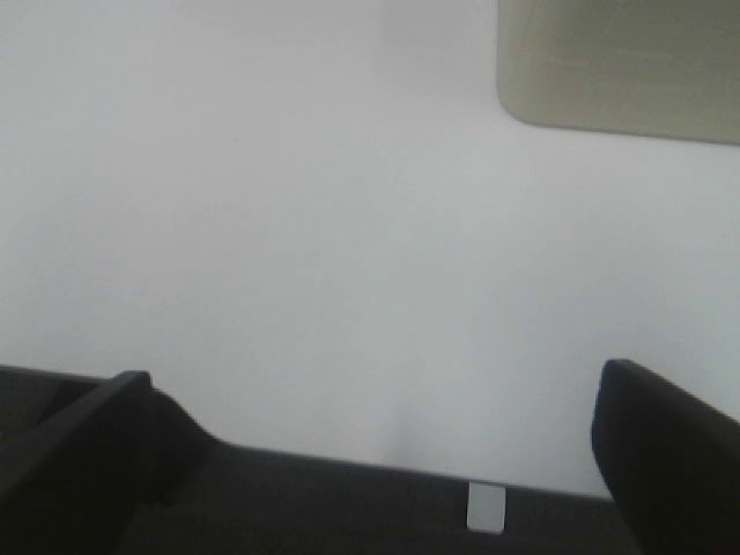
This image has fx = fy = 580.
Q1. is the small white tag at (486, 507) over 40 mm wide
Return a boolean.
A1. False

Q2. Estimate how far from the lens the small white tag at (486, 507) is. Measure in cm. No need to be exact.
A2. 30 cm

